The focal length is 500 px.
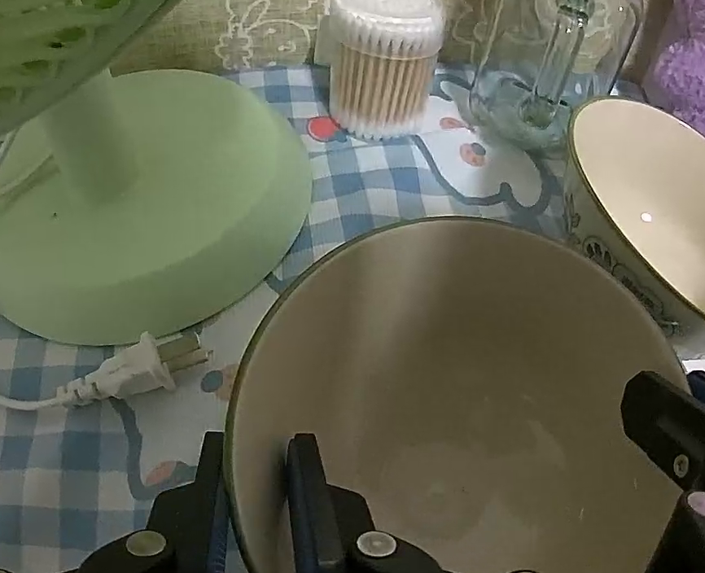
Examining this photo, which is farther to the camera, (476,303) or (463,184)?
(463,184)

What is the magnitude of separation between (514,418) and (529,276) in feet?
0.151

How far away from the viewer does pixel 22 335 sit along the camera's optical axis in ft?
0.574

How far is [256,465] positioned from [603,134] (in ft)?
0.640

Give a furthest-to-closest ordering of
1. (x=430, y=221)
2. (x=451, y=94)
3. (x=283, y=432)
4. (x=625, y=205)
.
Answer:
(x=451, y=94)
(x=625, y=205)
(x=430, y=221)
(x=283, y=432)

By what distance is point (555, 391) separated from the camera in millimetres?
149

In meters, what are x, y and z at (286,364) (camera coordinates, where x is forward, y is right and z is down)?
(0.120, -0.016, 0.019)

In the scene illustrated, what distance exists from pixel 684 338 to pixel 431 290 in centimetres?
9.9

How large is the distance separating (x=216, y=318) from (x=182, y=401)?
3.6cm

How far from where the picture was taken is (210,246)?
7.46 inches

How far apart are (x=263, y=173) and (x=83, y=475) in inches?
5.70

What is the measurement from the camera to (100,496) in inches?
5.76

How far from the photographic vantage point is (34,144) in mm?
206

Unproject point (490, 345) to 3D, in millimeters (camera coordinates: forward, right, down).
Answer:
(155, 44, 18)

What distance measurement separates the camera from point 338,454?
13.9 centimetres

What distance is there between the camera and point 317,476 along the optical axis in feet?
0.311

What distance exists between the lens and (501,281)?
0.480ft

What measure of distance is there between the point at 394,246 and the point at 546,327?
0.055 m

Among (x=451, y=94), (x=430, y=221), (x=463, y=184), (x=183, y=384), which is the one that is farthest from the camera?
(x=451, y=94)

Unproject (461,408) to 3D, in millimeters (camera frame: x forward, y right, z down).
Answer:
(156, 36, 38)

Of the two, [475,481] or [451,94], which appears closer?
[475,481]

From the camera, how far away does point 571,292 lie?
14.0cm

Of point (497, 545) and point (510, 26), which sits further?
point (510, 26)
